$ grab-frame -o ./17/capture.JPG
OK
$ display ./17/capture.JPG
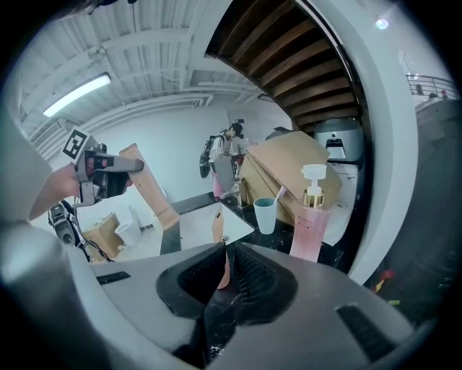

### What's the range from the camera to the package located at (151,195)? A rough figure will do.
21 centimeters, roughly.

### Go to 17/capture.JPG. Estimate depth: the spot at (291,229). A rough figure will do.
I'd say 37 centimeters.

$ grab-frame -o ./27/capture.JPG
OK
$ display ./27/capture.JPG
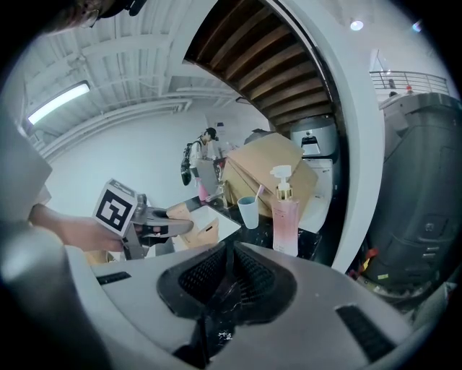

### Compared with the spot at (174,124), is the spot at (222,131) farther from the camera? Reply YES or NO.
YES

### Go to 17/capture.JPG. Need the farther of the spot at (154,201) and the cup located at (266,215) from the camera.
Looks like the cup located at (266,215).

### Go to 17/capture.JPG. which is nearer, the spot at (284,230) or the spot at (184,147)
The nearer one is the spot at (284,230).

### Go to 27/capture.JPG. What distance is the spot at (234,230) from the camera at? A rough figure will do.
48 centimeters from the camera.

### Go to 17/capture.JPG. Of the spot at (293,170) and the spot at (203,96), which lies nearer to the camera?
Pretty sure it's the spot at (293,170).

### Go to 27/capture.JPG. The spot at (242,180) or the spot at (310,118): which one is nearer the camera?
The spot at (242,180) is closer to the camera.

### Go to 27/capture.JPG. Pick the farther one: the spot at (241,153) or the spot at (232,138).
The spot at (232,138) is further away.

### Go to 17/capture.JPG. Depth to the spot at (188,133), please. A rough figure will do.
I'd estimate 228 centimeters.

